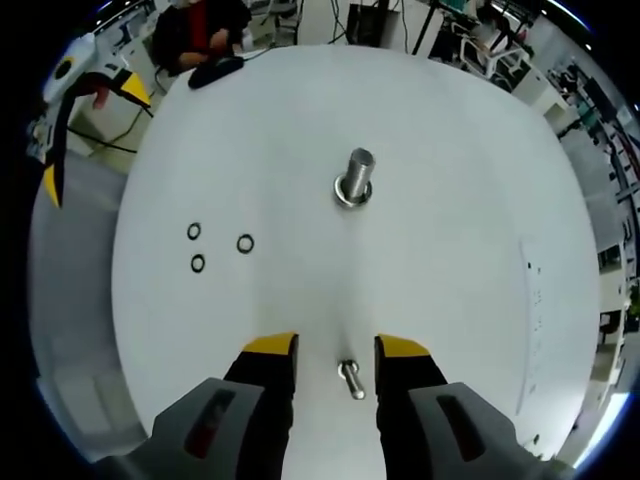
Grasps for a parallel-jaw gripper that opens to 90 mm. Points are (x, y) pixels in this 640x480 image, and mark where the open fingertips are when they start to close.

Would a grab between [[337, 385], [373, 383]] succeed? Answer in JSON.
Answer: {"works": true}

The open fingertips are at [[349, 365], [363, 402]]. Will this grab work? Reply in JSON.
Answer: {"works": true}

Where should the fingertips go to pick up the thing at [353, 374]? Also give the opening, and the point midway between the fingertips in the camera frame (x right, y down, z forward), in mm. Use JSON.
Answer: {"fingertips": [[337, 390], [372, 378]], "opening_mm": 34, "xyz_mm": [25, 127, 162]}

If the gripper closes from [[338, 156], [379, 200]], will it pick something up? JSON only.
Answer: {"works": true}

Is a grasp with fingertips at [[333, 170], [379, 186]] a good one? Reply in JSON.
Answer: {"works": true}

